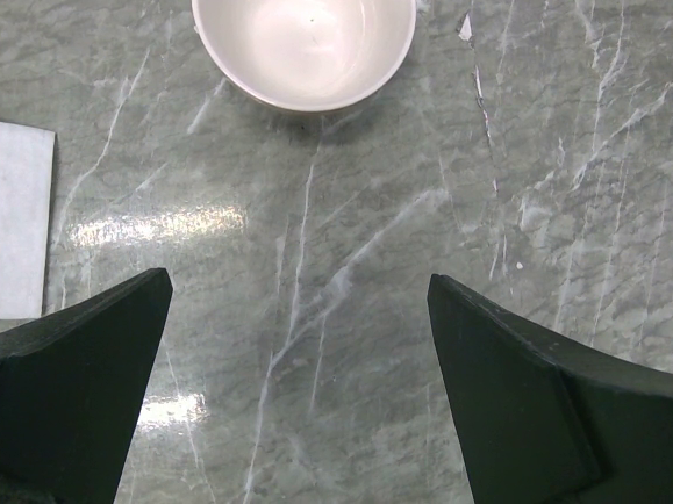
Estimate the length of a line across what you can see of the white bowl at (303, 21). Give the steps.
Physical span ~ 11.0 cm
Edges: (197, 29), (414, 29)
Span in pixels = 414 - 197 = 217 px
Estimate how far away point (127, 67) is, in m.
0.275
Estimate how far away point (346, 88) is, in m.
0.277
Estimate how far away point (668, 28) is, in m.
0.329
